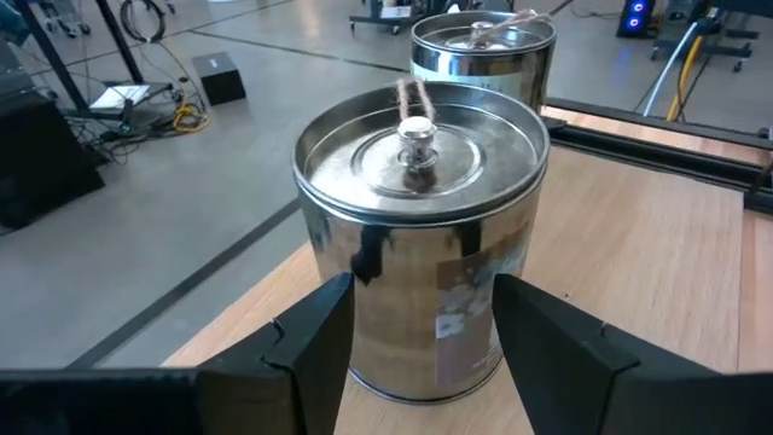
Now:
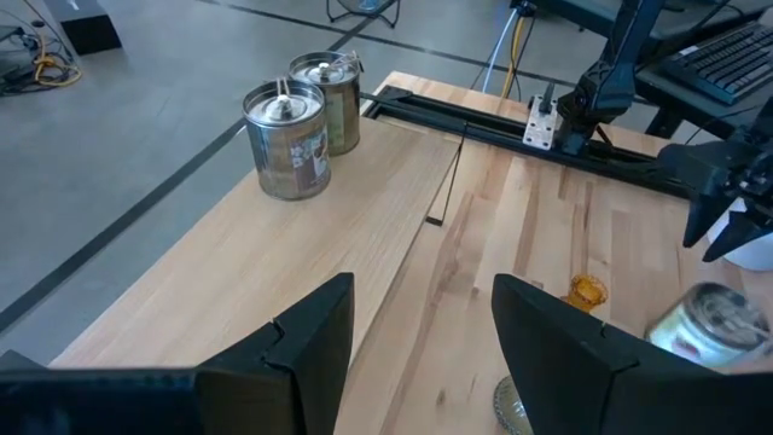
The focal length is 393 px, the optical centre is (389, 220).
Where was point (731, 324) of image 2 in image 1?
out of view
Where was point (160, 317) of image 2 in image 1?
out of view
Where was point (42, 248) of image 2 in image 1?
[146, 281]
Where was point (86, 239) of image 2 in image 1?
[183, 276]
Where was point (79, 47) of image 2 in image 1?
[211, 98]
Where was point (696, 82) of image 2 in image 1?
out of view
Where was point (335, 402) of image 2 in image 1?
on the gripper
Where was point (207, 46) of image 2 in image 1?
[319, 95]
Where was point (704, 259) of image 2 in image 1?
out of view
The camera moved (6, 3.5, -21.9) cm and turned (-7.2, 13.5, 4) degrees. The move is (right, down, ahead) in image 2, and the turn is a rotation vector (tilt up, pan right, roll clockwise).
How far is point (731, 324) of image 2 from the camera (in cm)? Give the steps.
Same point in image 1: out of view, so can't triangulate
Depth by eye ≈ 40.1 cm
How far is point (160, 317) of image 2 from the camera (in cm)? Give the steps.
Same point in image 1: out of view, so can't triangulate
Depth by eye ≈ 30.4 cm
